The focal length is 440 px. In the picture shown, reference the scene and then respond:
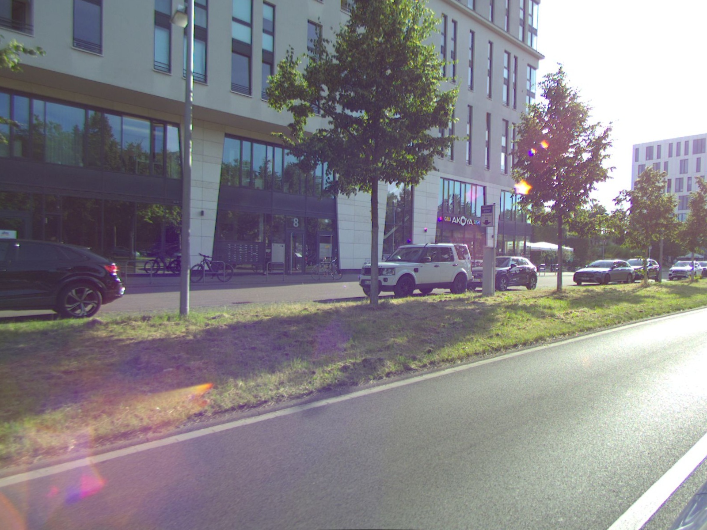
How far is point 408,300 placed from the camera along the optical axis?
12.4 meters

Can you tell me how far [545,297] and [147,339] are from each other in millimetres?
12864

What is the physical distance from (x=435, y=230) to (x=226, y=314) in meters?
24.6

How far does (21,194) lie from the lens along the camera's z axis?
56.9 ft

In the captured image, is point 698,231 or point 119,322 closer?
point 119,322

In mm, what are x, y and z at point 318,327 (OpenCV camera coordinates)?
(-643, 1140, 8303)

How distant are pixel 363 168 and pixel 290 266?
1918 centimetres

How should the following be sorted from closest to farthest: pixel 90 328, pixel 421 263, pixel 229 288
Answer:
pixel 90 328, pixel 421 263, pixel 229 288

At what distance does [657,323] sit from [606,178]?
7.88 metres

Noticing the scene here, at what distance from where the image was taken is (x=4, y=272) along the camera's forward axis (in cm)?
827

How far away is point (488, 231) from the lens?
35.9m

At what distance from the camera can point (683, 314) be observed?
38.9ft

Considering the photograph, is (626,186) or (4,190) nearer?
(4,190)

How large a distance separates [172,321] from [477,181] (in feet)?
101

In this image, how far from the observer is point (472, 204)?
34.7 m

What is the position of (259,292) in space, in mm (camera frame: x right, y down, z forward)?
(-3299, 931, 15608)

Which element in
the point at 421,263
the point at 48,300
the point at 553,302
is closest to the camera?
the point at 48,300

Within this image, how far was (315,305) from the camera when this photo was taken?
10971 millimetres

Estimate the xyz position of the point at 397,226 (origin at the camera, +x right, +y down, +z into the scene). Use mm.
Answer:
(3417, -2873, 33695)

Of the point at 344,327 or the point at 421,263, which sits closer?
the point at 344,327

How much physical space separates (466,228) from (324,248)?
13.7 m

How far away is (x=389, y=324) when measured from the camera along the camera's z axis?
8749 millimetres

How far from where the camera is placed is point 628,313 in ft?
36.4
